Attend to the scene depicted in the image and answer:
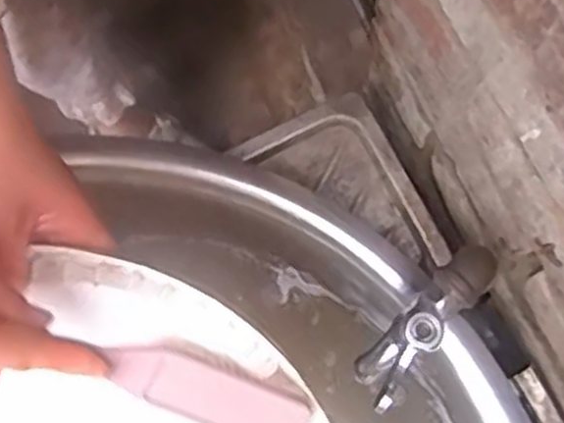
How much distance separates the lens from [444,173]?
641mm

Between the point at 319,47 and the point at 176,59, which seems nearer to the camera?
the point at 319,47

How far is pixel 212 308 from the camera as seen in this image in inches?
16.96

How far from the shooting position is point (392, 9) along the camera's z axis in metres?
0.60

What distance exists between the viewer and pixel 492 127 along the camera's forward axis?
51.2cm

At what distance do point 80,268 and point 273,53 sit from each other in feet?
2.53

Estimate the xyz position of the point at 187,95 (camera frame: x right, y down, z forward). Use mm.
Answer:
(-149, -184, 1212)

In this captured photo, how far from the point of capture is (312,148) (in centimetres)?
64.9

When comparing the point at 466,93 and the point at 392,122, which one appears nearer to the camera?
the point at 466,93

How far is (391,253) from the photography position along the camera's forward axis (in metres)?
0.59

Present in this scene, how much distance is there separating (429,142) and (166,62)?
67.2cm

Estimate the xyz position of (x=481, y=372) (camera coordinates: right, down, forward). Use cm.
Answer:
(14.9, 12.0, 57.5)

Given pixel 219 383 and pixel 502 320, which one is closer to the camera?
pixel 219 383

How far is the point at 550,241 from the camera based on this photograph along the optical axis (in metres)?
0.49

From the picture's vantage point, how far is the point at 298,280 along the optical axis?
615 mm

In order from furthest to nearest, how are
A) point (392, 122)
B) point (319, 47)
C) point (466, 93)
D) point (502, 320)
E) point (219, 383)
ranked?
point (319, 47), point (392, 122), point (502, 320), point (466, 93), point (219, 383)

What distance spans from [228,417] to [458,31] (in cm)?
28.4

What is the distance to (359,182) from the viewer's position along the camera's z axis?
2.103 ft

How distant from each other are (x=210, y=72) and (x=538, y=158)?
2.597 ft

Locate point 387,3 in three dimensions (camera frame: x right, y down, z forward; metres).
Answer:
(0.085, -0.167, 0.607)

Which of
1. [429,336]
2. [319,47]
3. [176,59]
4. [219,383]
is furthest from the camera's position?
[176,59]

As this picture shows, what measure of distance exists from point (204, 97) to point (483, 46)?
772 mm

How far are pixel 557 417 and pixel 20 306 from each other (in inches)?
16.28
